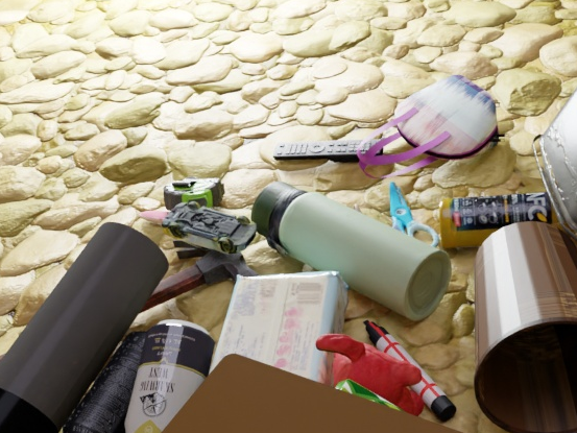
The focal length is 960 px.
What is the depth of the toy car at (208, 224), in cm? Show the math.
Opposite edges: (162, 220), (256, 235)
Real span parallel to the image plane ~ 10.4 cm
Apparent span = sqrt((256 - 162)**2 + (235 - 220)**2) = 95 px
Depth = focal length * real span / apparent span = 960 * 10.4 / 95 = 105.1 cm
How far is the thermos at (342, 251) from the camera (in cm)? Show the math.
Opposite edges: (255, 199), (444, 293)
Real span parallel to the image plane ~ 22.2 cm
Apparent span = sqrt((444 - 255)**2 + (293 - 199)**2) = 211 px
Depth = focal length * real span / apparent span = 960 * 22.2 / 211 = 101.0 cm
